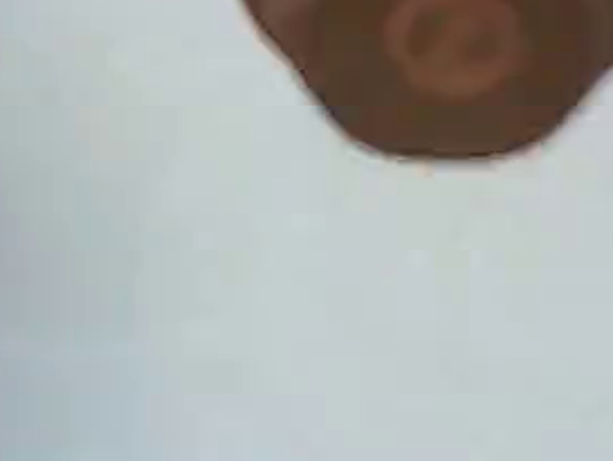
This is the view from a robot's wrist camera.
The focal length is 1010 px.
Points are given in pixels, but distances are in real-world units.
range the spot at [587, 444] to the spot at [427, 194] ... 3 inches
direct distance the spot at [434, 448]–the spot at [425, 291] ... 2 inches
the spot at [252, 293] to the spot at [32, 190] dist ... 3 inches
